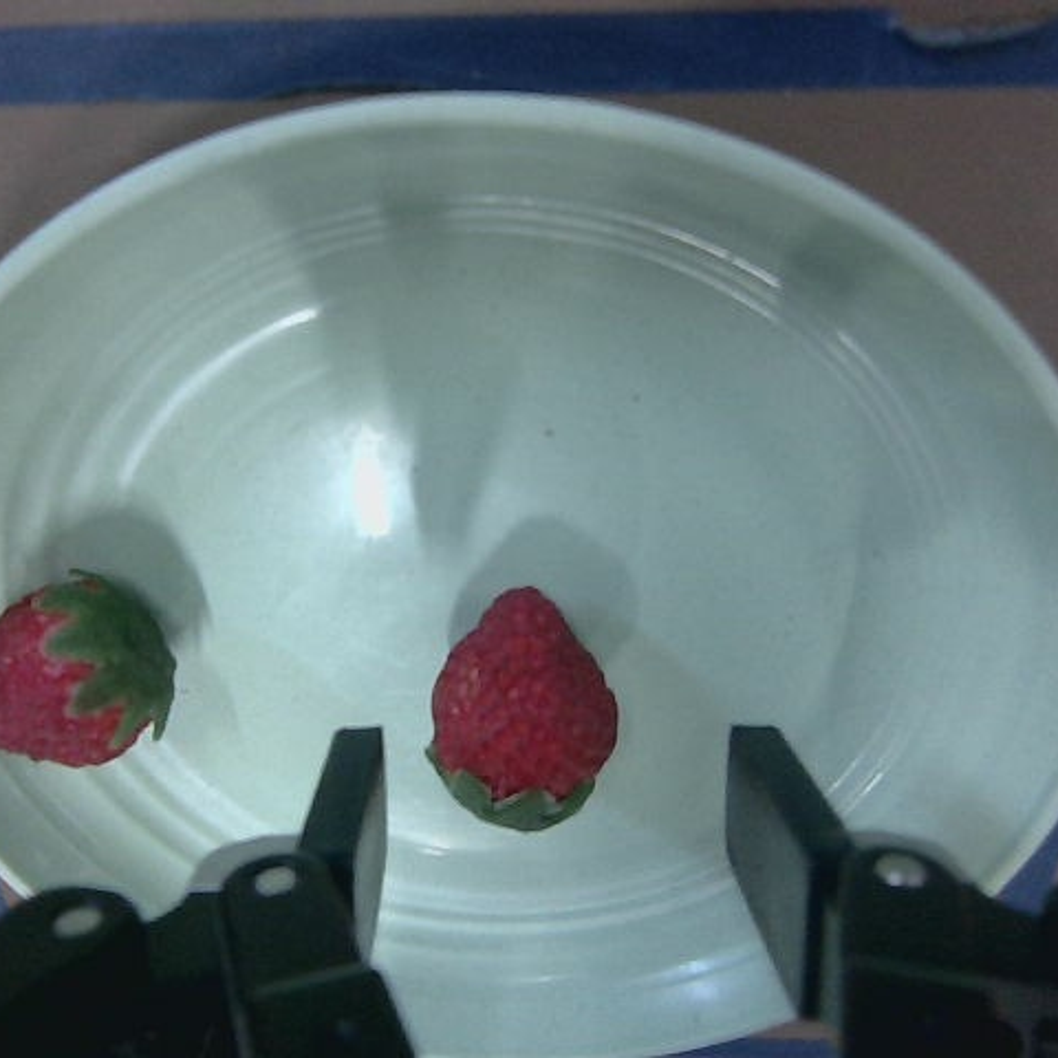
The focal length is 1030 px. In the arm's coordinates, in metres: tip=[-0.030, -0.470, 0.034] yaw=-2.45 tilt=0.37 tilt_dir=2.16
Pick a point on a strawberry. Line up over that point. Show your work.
Strawberry: at (67, 682)
Going straight down, the gripper lands at: (558, 709)
Gap right in the image ≈ -0.077 m
Gap up in the image ≈ 0.013 m
Image right, in the arm's axes = (cos(yaw), sin(yaw)) = (cos(-2.45), sin(-2.45)) = (-0.770, -0.638)
Image up, in the arm's axes = (-sin(yaw), cos(yaw)) = (0.638, -0.770)
Move = gap right × image right + gap up × image up = -0.077 × (-0.770, -0.638) + 0.013 × (0.638, -0.770) = (0.068, 0.039) m
Goal = tip + move = (-0.030, -0.470) + (0.068, 0.039) = (0.038, -0.431) m
Length of the move = √(0.068² + 0.039²) = 0.078 m
Lined up before moving (within 0.02 m)? 0.078 ≥ 0.02, so no
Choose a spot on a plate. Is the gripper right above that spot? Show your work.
Plate: at (366, 364)
Going straight down, the gripper lands at: (558, 709)
Gap right in the image ≈ -0.029 m
Gap up in the image ≈ 0.057 m
Image right, in the arm's axes = (cos(yaw), sin(yaw)) = (cos(-2.45), sin(-2.45)) = (-0.770, -0.638)
Image up, in the arm's axes = (-sin(yaw), cos(yaw)) = (0.638, -0.770)
Move = gap right × image right + gap up × image up = -0.029 × (-0.770, -0.638) + 0.057 × (0.638, -0.770) = (0.059, -0.025) m
Goal = tip + move = (-0.030, -0.470) + (0.059, -0.025) = (0.029, -0.495) m
Length of the move = √(0.059² + (-0.025)²) = 0.064 m
Lined up (within 0.02 m)? 0.064 ≥ 0.02, so no
